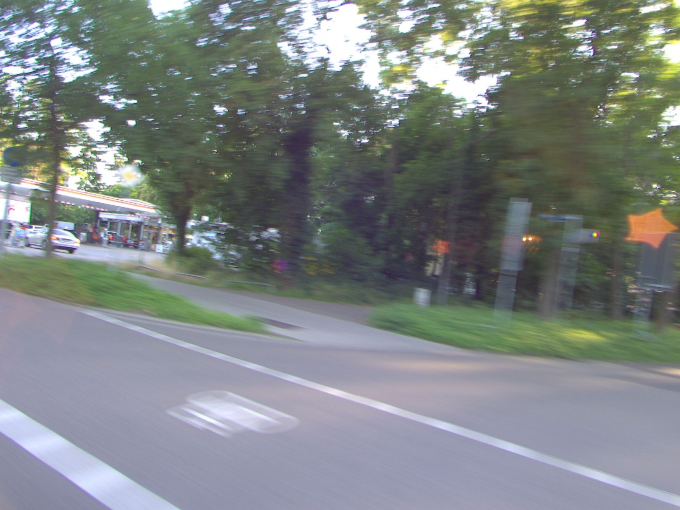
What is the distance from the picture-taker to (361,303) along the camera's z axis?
1703 centimetres

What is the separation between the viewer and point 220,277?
18555 mm

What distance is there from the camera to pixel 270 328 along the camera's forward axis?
9.08 m

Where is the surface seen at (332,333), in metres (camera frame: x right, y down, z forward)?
(-0.18, 1.80, 9.95)

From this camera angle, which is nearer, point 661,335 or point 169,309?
point 169,309

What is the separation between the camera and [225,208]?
69.8 feet

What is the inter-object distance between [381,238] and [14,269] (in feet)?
56.1

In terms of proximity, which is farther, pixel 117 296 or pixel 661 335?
pixel 661 335

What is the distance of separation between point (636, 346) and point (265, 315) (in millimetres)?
12147

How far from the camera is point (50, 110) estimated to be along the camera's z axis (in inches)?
436

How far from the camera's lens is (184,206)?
22021 millimetres

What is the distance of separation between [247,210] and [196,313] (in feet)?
39.5

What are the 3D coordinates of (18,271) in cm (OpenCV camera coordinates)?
(-789, 39, 1037)

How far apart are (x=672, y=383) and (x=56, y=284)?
14091 millimetres

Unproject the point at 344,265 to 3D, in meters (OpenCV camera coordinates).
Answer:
(0.24, 0.49, 20.84)

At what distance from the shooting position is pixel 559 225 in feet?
45.4

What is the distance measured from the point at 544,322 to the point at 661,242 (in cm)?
637

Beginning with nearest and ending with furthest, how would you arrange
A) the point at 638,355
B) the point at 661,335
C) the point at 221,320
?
the point at 221,320 < the point at 638,355 < the point at 661,335

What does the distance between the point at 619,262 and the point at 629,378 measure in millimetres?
18673

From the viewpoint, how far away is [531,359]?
10.5 metres

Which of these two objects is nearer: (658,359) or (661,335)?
(658,359)

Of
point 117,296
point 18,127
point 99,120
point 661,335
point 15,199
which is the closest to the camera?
point 117,296

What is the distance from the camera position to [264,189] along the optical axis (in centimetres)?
2052
